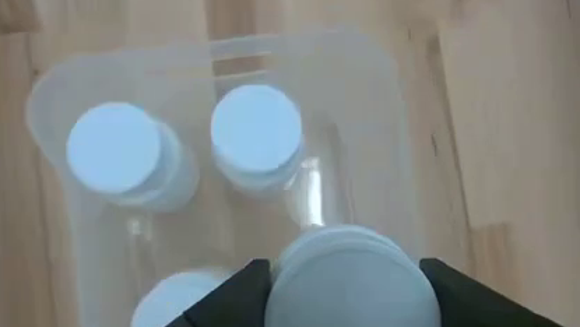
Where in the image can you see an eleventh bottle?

I can't spot any eleventh bottle.

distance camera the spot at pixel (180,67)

10.2 inches.

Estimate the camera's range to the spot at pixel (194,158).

9.4 inches.

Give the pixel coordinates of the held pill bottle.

(352,320)

